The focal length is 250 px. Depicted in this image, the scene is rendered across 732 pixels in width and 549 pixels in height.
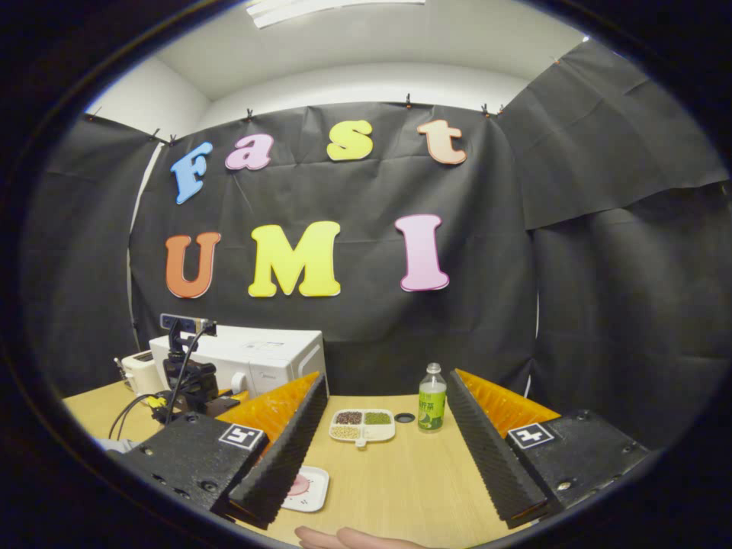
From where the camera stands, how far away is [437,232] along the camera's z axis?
31.98 inches

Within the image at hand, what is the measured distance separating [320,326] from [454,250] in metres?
0.557

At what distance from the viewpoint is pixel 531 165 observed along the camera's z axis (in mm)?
680

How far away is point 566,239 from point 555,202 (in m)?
0.149

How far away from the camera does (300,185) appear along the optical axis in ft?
2.980

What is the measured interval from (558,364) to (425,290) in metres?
0.556

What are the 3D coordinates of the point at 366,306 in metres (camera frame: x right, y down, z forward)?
(0.001, 0.122, 0.825)

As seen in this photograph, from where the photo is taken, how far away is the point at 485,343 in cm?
74.5

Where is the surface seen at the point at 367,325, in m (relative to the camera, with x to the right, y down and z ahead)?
(0.003, 0.199, 0.813)

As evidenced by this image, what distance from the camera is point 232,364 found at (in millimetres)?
414

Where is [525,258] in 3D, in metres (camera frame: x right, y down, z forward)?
(0.562, -0.069, 0.728)

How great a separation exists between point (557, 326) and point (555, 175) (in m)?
0.577

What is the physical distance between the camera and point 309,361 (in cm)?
55.3

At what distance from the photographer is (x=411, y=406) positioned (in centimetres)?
60.0

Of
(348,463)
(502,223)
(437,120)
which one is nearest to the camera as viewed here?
(348,463)

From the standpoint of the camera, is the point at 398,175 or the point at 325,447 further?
the point at 398,175

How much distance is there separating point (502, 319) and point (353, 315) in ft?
1.705

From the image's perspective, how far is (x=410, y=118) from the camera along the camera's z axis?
0.906 meters

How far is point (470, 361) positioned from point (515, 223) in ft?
1.925

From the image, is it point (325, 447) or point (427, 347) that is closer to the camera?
point (325, 447)

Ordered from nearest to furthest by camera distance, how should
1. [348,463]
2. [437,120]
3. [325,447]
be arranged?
[348,463]
[325,447]
[437,120]

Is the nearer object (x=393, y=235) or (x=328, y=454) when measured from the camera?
(x=328, y=454)

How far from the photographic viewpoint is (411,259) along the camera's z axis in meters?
0.817
